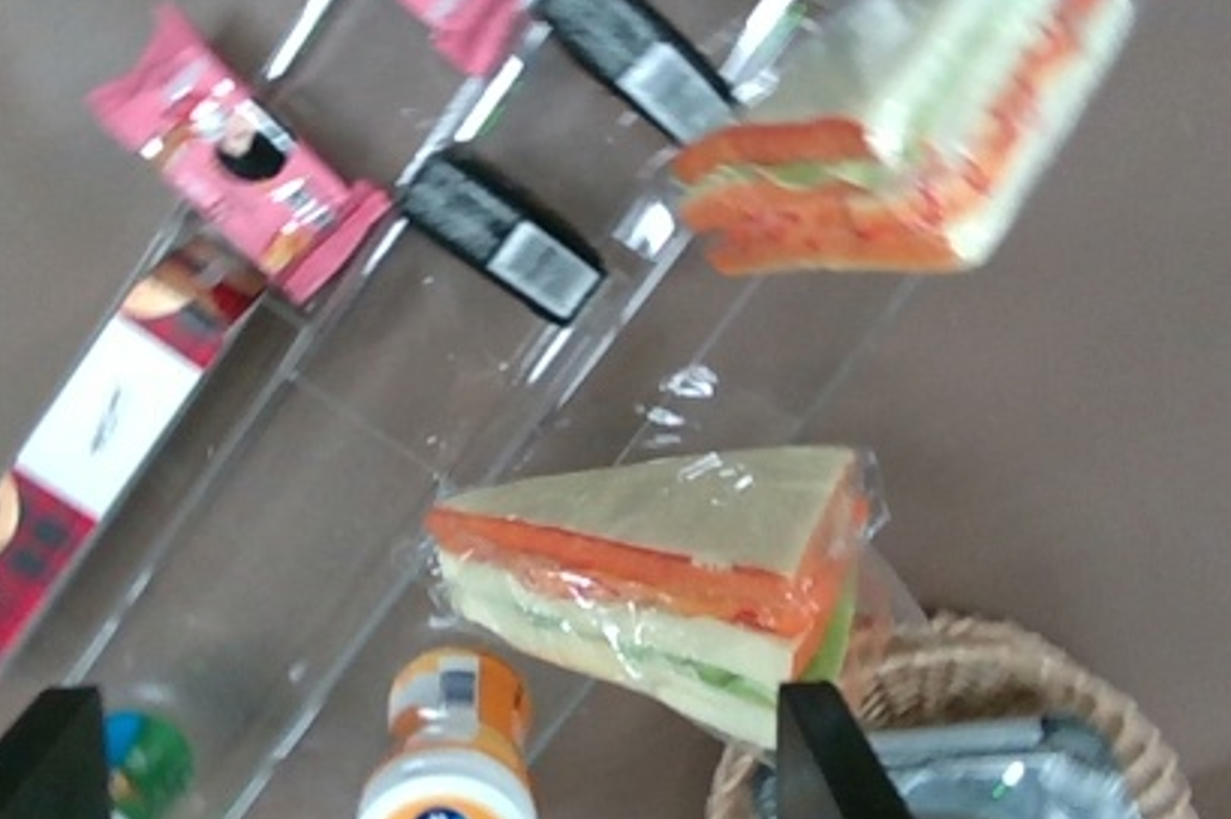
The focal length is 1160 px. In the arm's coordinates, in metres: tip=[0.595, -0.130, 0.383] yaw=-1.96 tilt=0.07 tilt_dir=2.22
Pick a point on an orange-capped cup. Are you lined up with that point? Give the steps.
Orange-capped cup: at (443, 799)
Where the gripper would land: (526, 311)
Offset right in the image: about -0.024 m
Offset up in the image: about -0.126 m
Image right, in the arm's axes = (cos(yaw), sin(yaw)) = (cos(-1.96), sin(-1.96)) = (-0.379, -0.925)
Image up, in the arm's axes = (-sin(yaw), cos(yaw)) = (0.925, -0.379)
Move = offset right * image right + offset up * image up = -0.024 * (-0.379, -0.925) + (-0.126) * (0.925, -0.379) = (-0.107, 0.070) m
Goal = tip + move = (0.595, -0.130) + (-0.107, 0.070) = (0.488, -0.060) m
Distance to move = sqrt((-0.107)^2 + 0.070^2) = 0.128 m
Lined up (within 0.02 m)? 0.128 >= 0.02, so no
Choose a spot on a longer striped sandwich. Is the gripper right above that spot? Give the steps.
Longer striped sandwich: at (663, 579)
Where the gripper would land: (526, 311)
Offset right in the image: about 0.040 m
Offset up in the image: about -0.061 m
Image right, in the arm's axes = (cos(yaw), sin(yaw)) = (cos(-1.96), sin(-1.96)) = (-0.379, -0.925)
Image up, in the arm's axes = (-sin(yaw), cos(yaw)) = (0.925, -0.379)
Move = offset right * image right + offset up * image up = 0.040 * (-0.379, -0.925) + (-0.061) * (0.925, -0.379) = (-0.072, -0.014) m
Goal = tip + move = (0.595, -0.130) + (-0.072, -0.014) = (0.523, -0.144) m
Distance to move = sqrt((-0.072)^2 + (-0.014)^2) = 0.073 m
Lined up (within 0.02 m)? 0.073 >= 0.02, so no
